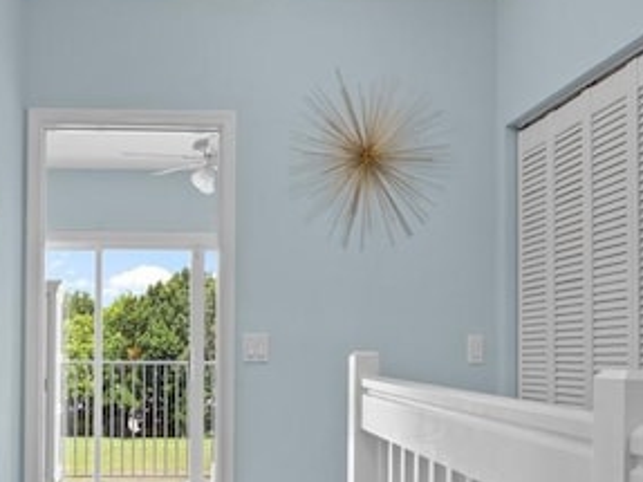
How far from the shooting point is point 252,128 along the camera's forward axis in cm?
348

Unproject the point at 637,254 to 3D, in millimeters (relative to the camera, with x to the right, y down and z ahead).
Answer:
(915, 51, 2658)

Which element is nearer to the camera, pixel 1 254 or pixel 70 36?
pixel 1 254

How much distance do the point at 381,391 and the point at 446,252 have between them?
1766 millimetres

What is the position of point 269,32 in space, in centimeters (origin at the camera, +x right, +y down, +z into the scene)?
(-23, -85, 355)

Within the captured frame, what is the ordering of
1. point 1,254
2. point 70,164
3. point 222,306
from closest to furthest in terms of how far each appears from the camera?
point 1,254 → point 222,306 → point 70,164

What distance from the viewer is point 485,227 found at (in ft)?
11.9

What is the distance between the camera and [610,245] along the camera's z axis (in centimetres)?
284

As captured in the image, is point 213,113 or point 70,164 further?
point 70,164

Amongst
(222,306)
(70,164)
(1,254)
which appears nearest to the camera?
(1,254)

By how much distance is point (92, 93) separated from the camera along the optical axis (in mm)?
3390

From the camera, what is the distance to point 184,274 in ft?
22.4

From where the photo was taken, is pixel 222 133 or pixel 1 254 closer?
pixel 1 254

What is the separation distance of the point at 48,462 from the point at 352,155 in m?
3.58

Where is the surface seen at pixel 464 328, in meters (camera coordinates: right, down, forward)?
(0.58, 0.37, 3.58)

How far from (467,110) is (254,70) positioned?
905 mm

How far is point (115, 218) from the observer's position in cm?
649

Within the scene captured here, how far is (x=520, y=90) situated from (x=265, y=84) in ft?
3.28

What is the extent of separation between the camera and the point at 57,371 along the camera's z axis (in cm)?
588

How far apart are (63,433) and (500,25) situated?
15.1 ft

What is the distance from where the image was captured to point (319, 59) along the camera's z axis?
357cm

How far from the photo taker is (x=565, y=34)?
3.13m

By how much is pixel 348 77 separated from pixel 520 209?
2.90 ft
